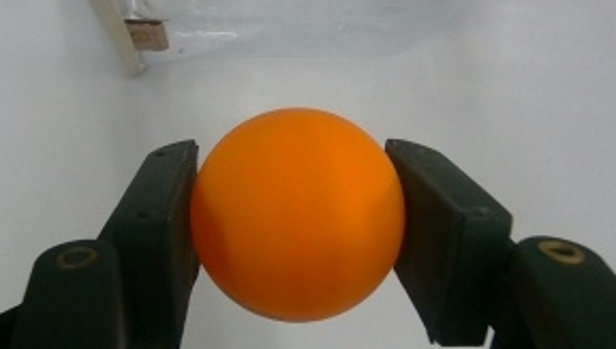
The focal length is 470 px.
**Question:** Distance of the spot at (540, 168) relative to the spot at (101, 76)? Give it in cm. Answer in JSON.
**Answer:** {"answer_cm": 26.2}

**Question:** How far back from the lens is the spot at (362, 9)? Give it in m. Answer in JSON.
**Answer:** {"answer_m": 0.279}

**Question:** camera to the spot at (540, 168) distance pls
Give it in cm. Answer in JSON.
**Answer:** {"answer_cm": 28.4}

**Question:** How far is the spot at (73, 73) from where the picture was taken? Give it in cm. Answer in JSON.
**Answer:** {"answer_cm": 26.3}

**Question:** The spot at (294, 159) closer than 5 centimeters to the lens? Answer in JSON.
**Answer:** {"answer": false}

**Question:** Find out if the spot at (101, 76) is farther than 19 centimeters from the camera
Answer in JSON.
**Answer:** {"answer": true}

